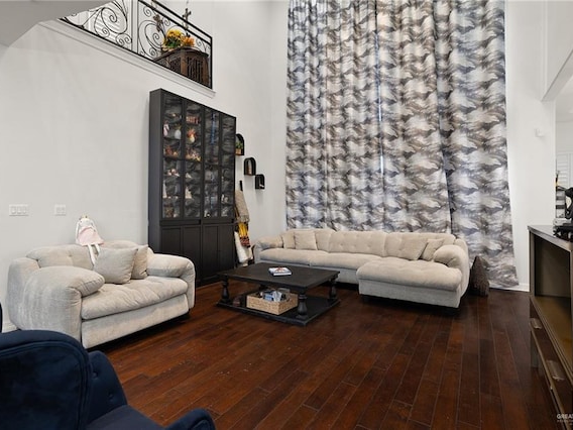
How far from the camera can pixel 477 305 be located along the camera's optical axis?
3.67 metres

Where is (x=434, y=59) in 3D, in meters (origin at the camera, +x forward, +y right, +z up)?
(4.71, 2.25, 2.37)

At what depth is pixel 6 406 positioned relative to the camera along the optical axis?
462 millimetres

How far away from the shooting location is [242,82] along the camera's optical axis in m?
5.89

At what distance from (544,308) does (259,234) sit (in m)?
4.82

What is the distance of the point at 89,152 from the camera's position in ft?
11.6

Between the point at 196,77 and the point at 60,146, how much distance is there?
7.41ft

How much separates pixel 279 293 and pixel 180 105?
2.78 metres

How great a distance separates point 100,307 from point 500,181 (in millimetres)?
4960

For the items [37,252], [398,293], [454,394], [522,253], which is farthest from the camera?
[522,253]

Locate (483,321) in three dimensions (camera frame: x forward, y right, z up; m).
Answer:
(3.15, 2.01, -1.08)

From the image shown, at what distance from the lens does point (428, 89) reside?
15.7 ft

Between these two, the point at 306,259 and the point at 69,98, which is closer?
the point at 69,98

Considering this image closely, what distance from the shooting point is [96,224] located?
11.8 feet

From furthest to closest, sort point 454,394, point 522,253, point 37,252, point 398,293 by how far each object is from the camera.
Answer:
1. point 522,253
2. point 398,293
3. point 37,252
4. point 454,394

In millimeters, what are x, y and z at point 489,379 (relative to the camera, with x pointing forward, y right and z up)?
(2071, 1361, -1097)

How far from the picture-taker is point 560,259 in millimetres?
2159

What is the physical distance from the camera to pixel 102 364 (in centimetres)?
101

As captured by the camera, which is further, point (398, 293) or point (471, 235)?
point (471, 235)

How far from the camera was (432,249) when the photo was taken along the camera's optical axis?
4.22m

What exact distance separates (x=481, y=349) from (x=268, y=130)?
17.3ft

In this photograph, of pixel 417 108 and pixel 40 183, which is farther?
pixel 417 108

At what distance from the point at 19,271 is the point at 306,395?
8.44ft
